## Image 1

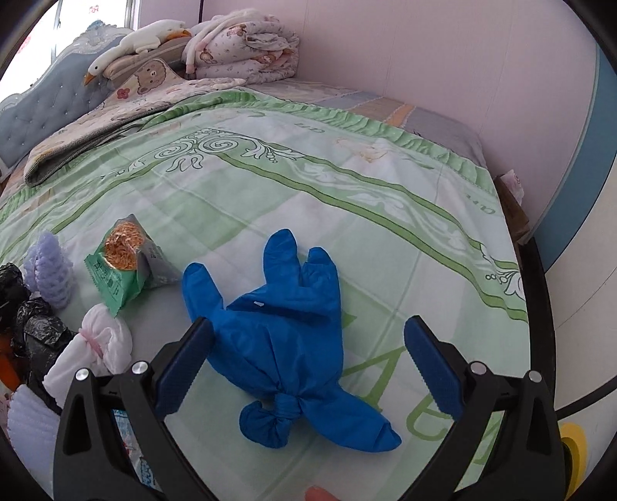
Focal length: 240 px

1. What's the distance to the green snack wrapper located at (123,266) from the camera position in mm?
121
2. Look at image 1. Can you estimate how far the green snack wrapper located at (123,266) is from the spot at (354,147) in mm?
392
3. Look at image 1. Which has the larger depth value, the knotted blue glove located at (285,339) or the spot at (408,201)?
spot at (408,201)
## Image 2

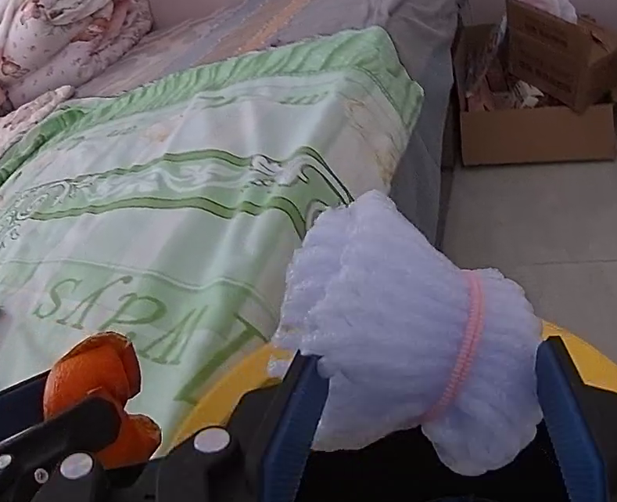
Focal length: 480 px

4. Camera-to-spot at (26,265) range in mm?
510
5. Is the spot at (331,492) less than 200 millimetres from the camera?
No
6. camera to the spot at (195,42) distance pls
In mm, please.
1201
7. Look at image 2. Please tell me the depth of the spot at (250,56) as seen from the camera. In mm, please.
779
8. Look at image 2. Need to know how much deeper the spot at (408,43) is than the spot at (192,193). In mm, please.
287
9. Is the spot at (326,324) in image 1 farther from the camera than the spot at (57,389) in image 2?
No
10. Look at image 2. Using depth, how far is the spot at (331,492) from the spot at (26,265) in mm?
424
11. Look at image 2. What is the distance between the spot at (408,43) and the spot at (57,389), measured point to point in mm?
768
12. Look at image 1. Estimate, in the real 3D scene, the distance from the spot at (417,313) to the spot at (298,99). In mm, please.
817
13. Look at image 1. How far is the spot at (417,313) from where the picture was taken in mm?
164
